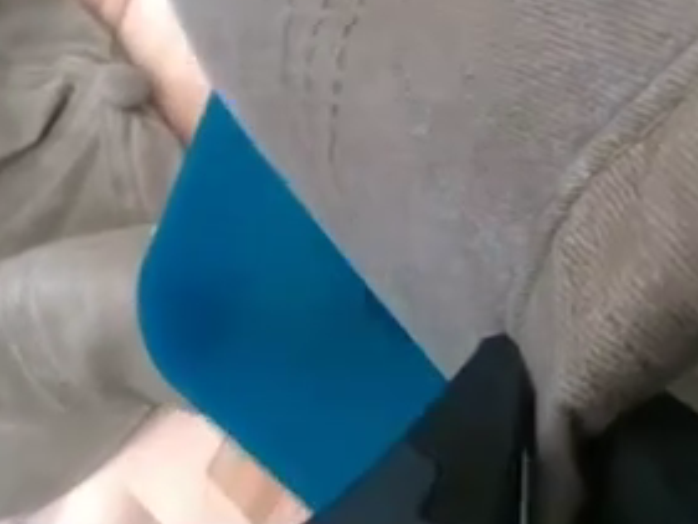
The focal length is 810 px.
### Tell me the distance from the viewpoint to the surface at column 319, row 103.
The camera is 12.1 cm from the surface at column 319, row 103.

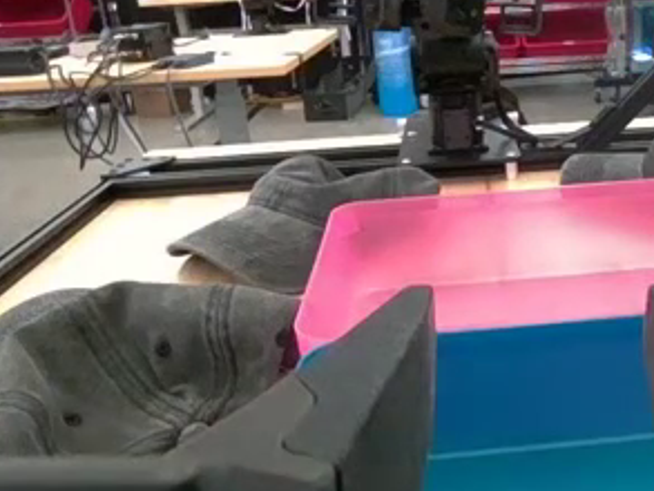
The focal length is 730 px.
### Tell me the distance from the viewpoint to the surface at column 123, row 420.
The camera is 42.7 cm from the surface at column 123, row 420.

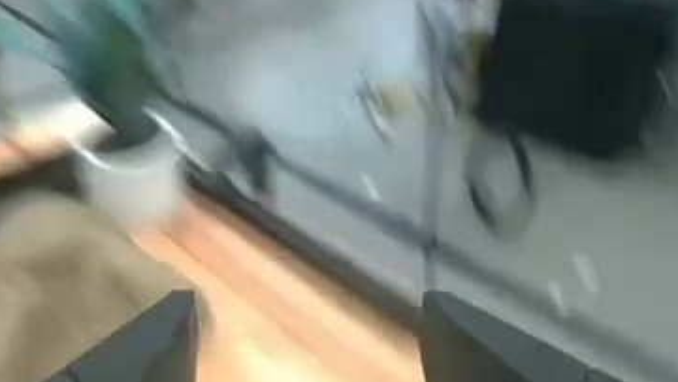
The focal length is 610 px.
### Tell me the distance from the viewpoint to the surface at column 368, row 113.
The camera is 265.1 cm from the surface at column 368, row 113.

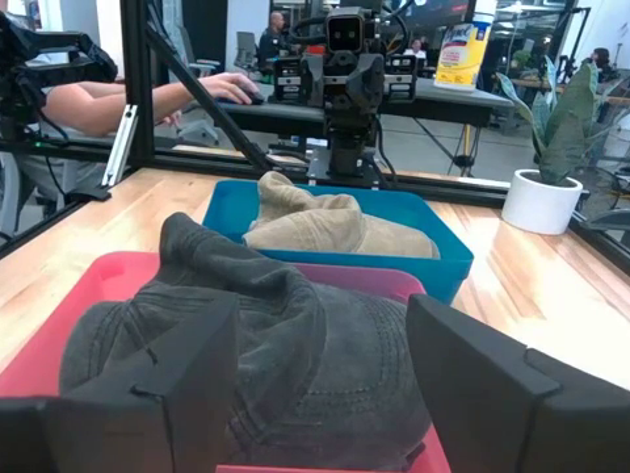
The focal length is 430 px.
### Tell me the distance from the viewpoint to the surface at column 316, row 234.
The camera is 39.1 cm from the surface at column 316, row 234.

